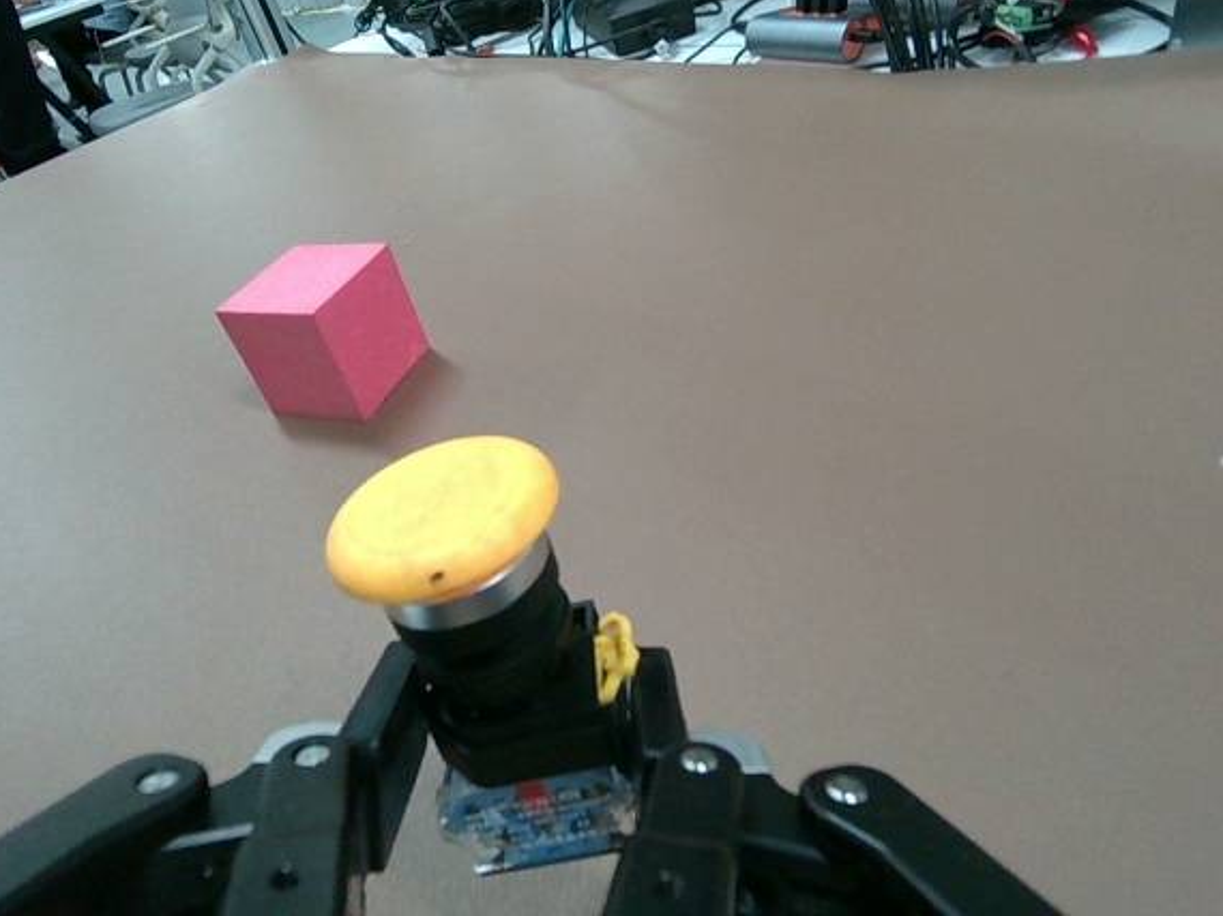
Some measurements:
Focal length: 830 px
Query: Any idea how wide the pink cube is (inches)? Answer in a sentence.
Result: It measures about 3.2 inches.
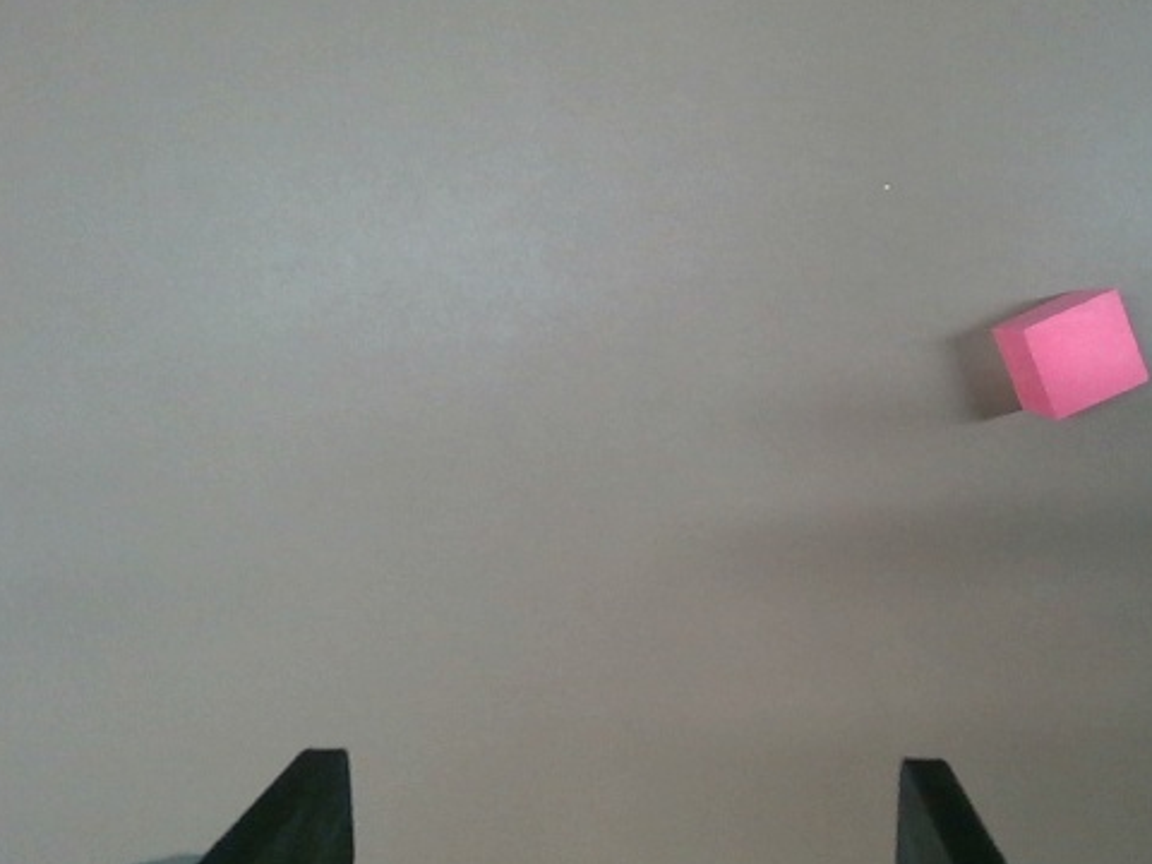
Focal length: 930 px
Query: Any idea how wide the pink foam cube is (inches)? Answer in a sentence.
Result: It measures about 2.8 inches.
